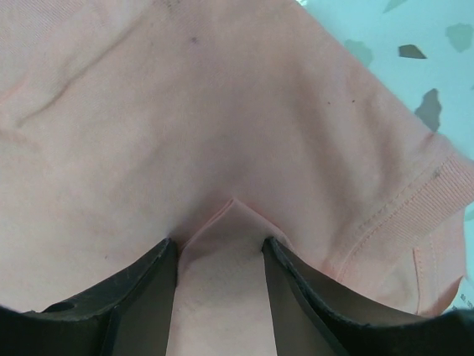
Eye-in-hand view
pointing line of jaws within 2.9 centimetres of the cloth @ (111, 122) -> No.
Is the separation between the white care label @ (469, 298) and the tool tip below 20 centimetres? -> Yes.
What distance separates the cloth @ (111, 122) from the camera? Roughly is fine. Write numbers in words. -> Thirteen centimetres.
